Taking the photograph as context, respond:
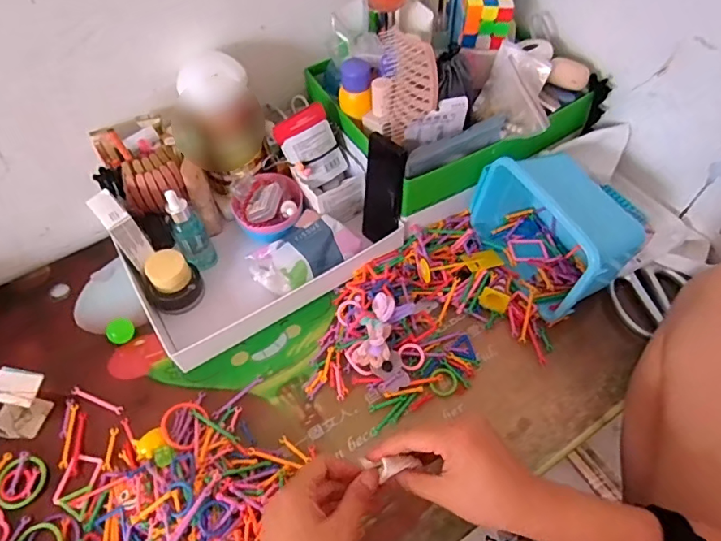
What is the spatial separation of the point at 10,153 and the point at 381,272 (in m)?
0.41

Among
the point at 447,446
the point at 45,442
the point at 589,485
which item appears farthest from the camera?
the point at 589,485

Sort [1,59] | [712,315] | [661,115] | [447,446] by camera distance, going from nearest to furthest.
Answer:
[447,446] → [712,315] → [1,59] → [661,115]

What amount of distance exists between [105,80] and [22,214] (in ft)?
0.61

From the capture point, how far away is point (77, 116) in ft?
1.75

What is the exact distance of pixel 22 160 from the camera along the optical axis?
1.740ft

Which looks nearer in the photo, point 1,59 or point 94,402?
point 1,59

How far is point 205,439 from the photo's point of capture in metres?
0.50

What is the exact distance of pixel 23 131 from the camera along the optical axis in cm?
51.1

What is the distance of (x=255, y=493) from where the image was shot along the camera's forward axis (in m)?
0.46

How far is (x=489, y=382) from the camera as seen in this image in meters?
0.53

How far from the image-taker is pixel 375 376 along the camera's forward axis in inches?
20.98

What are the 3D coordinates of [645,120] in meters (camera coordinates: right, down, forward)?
(0.333, -0.175, 0.583)

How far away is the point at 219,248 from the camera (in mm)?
629

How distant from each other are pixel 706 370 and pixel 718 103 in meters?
0.28

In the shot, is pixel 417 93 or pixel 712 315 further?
pixel 417 93

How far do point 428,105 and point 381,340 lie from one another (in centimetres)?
24.8

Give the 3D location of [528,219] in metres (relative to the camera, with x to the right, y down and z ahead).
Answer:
(0.215, -0.065, 0.636)

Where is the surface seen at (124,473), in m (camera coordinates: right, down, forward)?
(-0.228, 0.197, 0.482)

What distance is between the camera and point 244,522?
0.45 meters

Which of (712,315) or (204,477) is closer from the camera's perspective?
(712,315)

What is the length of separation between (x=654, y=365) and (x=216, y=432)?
0.43m

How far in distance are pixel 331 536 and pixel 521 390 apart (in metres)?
0.27
